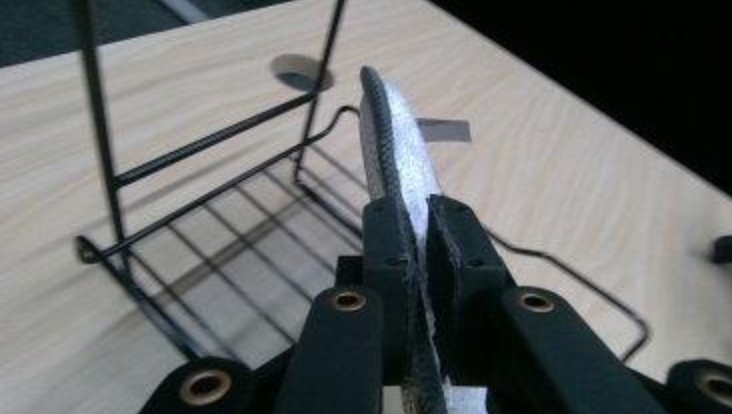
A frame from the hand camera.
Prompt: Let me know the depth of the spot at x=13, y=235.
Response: Approximately 18.8 centimetres

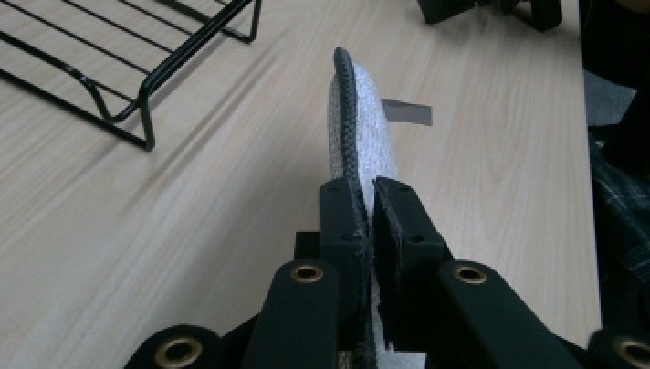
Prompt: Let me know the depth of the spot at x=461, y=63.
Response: Approximately 31.4 centimetres

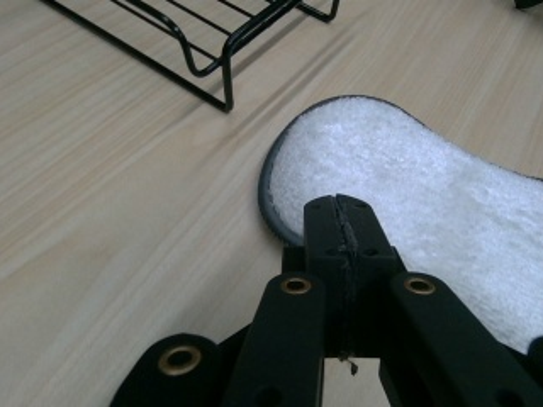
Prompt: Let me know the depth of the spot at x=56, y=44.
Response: Approximately 21.6 centimetres

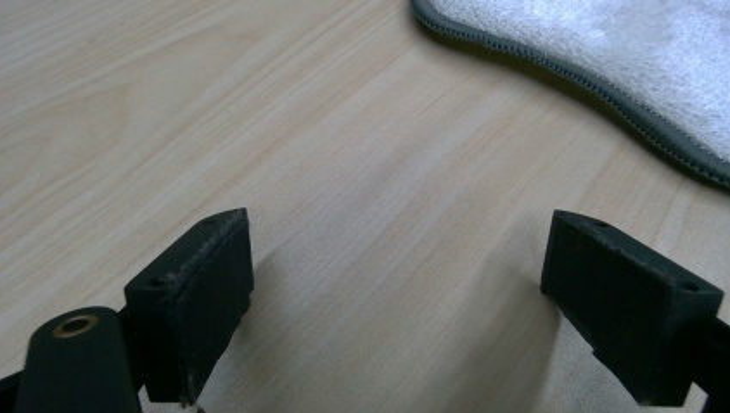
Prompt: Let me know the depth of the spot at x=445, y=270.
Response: Approximately 10.8 centimetres

